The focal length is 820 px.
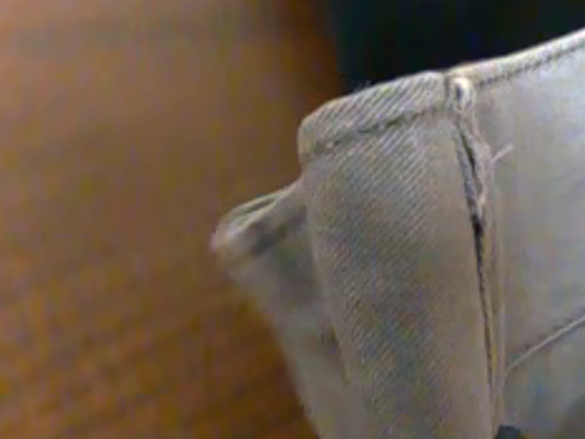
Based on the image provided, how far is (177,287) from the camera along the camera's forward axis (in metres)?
0.15

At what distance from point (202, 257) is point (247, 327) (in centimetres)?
1.5

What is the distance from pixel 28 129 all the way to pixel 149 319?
39 millimetres

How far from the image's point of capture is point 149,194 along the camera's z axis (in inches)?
5.99

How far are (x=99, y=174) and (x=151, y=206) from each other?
11mm

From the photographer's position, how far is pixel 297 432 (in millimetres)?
146

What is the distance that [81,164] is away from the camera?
0.15 m

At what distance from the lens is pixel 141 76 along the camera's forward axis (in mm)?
158

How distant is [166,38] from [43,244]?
44 millimetres

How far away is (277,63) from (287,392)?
6.3 cm

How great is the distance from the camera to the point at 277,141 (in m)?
0.16

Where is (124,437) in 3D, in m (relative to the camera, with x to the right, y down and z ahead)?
(-0.027, 0.036, 0.142)

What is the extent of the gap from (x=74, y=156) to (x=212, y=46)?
0.03 meters

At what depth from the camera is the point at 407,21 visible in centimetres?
15.1

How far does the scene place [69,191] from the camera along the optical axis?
0.15 metres

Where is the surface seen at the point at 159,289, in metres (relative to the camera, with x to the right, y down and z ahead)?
(-0.022, 0.012, 0.149)

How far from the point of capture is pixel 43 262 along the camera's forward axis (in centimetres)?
14.7

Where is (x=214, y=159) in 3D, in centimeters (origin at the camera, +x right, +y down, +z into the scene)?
(-1.4, -1.1, 15.6)
